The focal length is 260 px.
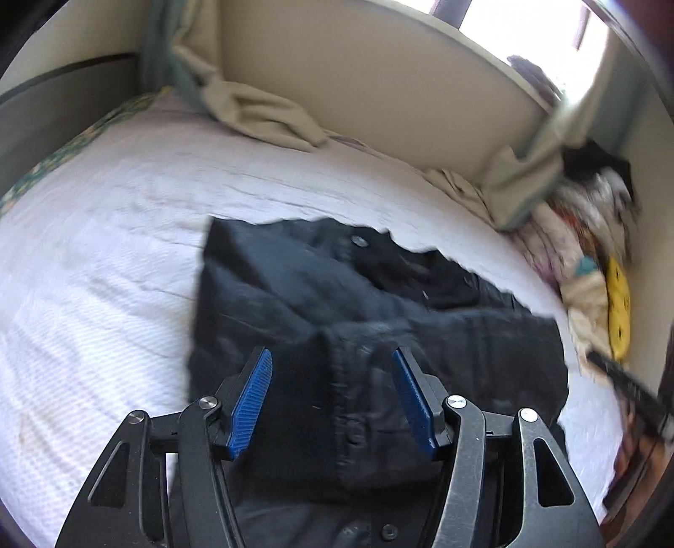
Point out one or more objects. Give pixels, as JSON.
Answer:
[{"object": "white quilted bedspread", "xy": [105, 270]}, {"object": "black jacket", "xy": [371, 321]}]

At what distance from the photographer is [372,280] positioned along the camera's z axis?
0.303m

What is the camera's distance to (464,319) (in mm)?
223

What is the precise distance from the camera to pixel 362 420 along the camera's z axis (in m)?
0.151

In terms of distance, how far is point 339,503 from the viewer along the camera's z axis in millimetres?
135

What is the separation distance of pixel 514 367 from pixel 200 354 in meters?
0.280

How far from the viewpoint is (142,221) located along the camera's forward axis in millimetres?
278

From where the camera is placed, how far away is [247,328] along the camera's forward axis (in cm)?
16.8

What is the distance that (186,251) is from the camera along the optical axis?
27.8 centimetres

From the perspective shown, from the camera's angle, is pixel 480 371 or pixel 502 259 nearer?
pixel 480 371

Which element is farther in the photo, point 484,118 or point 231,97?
point 484,118

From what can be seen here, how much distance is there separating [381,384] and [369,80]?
803mm

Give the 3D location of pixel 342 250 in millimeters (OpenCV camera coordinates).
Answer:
(17, -45, 313)

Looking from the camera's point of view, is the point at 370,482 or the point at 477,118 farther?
the point at 477,118

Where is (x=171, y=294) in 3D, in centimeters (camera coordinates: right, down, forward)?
(-16.5, 0.7, 23.6)

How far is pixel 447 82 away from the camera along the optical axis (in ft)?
1.822

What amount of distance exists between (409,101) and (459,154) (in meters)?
0.261

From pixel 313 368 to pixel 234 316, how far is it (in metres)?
0.065
